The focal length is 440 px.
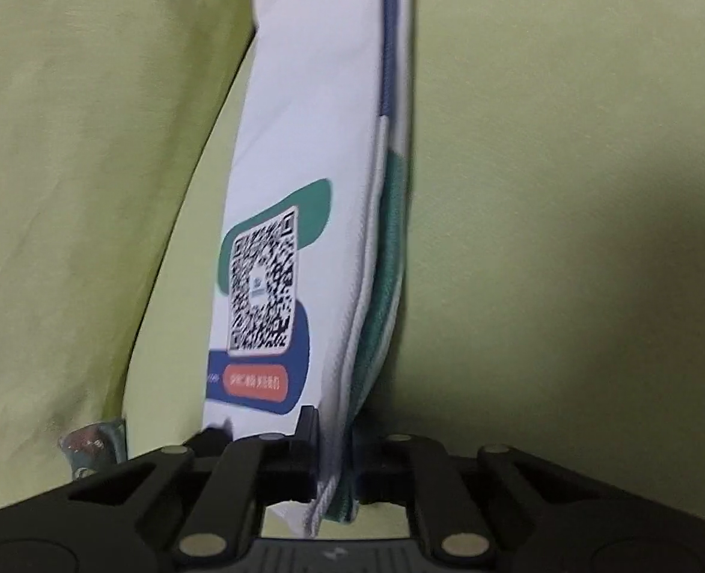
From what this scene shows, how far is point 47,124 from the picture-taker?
379 mm

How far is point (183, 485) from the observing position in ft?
0.25

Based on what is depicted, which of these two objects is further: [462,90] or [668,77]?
[462,90]

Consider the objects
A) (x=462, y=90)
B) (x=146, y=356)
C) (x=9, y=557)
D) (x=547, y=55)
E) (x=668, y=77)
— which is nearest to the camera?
(x=9, y=557)

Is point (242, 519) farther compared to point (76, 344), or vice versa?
point (76, 344)

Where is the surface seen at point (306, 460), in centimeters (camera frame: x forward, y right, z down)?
(9.2, -1.0, 3.8)

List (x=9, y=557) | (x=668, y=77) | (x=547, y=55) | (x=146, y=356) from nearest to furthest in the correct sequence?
(x=9, y=557) < (x=668, y=77) < (x=547, y=55) < (x=146, y=356)

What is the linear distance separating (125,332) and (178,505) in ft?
1.88

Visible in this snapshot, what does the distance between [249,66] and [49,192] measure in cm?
26.5

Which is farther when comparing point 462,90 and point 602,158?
point 462,90

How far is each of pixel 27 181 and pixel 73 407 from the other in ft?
1.24

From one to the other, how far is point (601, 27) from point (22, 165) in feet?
1.73

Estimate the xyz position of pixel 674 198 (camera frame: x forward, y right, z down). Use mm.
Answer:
(83, 74, -21)

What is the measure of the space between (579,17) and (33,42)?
48.3 centimetres

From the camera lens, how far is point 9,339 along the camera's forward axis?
0.49 m

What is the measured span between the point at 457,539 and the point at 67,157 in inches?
20.18

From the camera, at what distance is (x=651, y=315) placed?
85 mm

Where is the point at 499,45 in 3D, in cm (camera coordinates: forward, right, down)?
(12.9, 5.0, -8.1)

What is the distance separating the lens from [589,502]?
0.197 ft

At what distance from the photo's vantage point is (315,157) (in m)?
0.17

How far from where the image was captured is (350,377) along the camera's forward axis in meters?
0.13

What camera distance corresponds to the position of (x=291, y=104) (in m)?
0.19

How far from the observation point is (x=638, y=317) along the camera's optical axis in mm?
88
